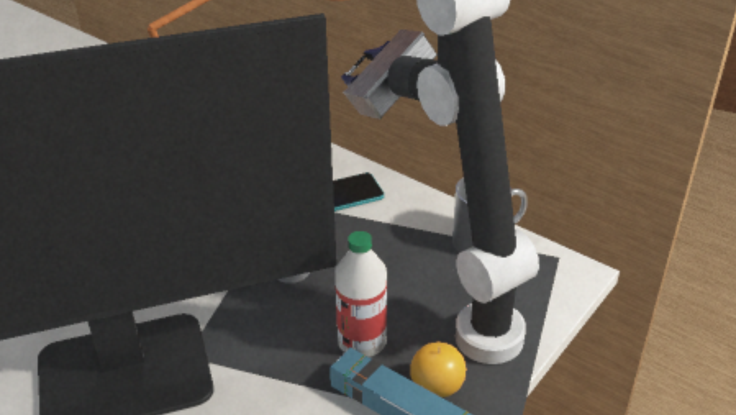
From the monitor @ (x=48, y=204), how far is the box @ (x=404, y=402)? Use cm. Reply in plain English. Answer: approx 48.8cm
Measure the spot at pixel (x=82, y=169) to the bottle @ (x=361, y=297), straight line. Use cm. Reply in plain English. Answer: About 38.2cm apart.
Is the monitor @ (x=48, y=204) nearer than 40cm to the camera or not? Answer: no
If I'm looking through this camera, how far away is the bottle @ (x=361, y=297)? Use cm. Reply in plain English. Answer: I'd say 116.0cm.
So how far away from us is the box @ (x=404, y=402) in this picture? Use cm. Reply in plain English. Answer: I'd say 112.2cm.
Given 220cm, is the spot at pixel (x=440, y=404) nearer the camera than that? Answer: yes
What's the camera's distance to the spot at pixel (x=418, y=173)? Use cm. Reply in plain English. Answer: About 189.6cm from the camera.
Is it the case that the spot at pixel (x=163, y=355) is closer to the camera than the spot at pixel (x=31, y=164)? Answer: no
